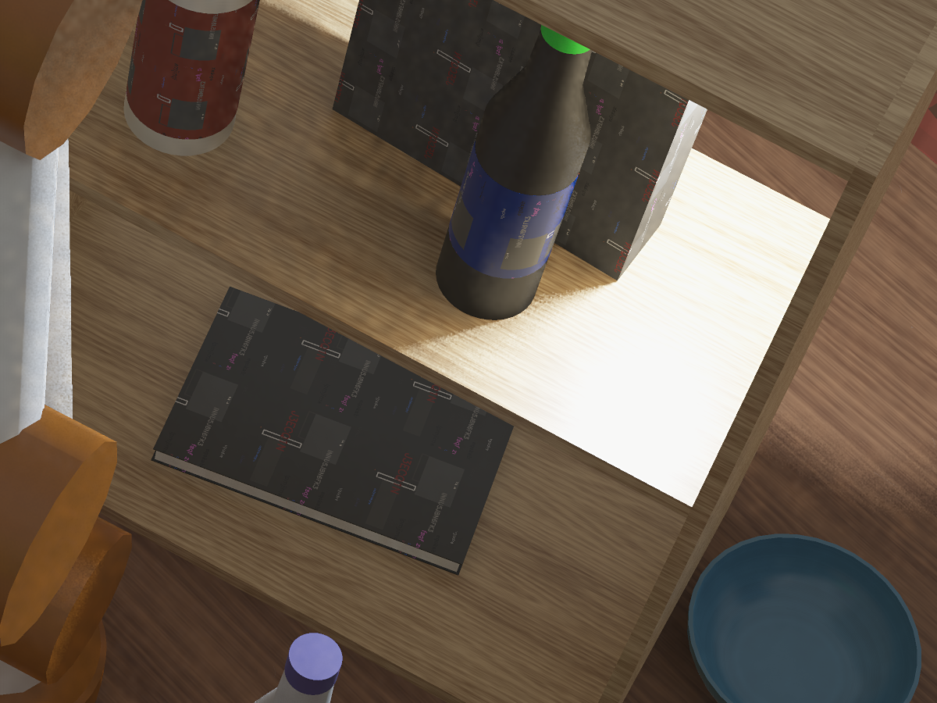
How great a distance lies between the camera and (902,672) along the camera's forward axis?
191.2 centimetres

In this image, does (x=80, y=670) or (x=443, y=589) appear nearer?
(x=80, y=670)

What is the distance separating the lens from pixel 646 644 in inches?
67.55

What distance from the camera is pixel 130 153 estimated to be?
5.490 ft

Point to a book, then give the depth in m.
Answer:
(333, 433), 1.937 m

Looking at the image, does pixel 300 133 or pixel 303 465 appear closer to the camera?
pixel 300 133

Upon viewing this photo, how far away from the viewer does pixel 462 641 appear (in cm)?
187.8

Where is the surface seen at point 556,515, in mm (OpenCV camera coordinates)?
(60, 111, 1952)

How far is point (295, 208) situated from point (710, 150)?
59.6 centimetres

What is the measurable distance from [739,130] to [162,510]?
1.926 feet

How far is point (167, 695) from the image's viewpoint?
182.5 cm

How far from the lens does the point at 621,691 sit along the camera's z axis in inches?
69.37

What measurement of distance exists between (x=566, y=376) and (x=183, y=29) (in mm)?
292

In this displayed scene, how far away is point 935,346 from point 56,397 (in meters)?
0.865

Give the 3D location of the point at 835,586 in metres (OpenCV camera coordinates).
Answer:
(0.249, 0.159, 1.953)

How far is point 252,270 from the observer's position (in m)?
1.641

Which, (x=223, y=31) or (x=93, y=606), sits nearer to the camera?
(x=223, y=31)

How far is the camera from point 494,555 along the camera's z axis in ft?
6.308
